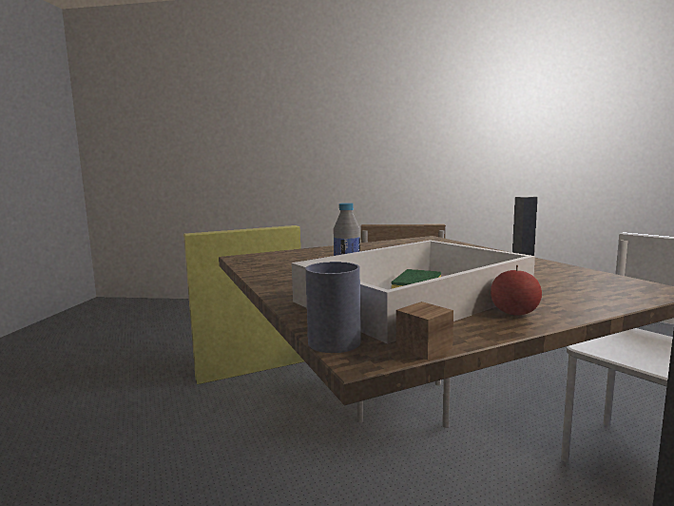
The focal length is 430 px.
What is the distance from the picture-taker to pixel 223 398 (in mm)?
2212

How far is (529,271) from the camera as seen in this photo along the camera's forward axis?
0.817m

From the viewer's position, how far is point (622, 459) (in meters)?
1.687

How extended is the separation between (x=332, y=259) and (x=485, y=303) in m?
0.293

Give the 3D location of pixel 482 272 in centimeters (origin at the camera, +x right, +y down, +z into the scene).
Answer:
(24.5, 3.3, 72.7)

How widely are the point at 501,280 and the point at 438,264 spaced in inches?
11.67

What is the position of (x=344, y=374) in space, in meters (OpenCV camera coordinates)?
(0.010, 0.147, 0.527)

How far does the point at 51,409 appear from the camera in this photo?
2.142 meters

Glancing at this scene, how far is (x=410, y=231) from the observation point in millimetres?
2168

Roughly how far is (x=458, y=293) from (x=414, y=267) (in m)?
0.298

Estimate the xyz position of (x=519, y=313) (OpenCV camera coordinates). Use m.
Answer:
(0.296, 0.098, 0.700)

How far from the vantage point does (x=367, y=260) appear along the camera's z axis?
2.965ft

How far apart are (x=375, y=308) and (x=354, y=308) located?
49 mm

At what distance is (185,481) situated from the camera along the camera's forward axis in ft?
5.328

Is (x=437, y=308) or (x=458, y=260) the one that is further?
(x=458, y=260)

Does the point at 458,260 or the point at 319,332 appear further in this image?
the point at 458,260

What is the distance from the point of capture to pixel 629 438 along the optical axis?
1.813m

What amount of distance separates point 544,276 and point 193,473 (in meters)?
1.459

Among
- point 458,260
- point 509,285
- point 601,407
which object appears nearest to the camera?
point 509,285

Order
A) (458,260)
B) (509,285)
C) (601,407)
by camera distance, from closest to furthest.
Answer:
(509,285) < (458,260) < (601,407)

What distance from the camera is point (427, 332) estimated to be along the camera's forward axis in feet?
1.818

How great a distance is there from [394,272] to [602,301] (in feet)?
1.299
